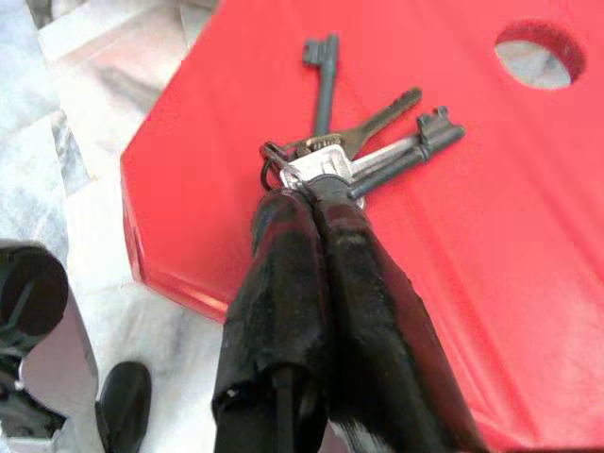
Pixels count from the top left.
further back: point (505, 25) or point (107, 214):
point (107, 214)
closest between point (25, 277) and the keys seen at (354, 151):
keys seen at (354, 151)
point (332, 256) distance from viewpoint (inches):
2.6
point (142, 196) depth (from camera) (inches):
5.8
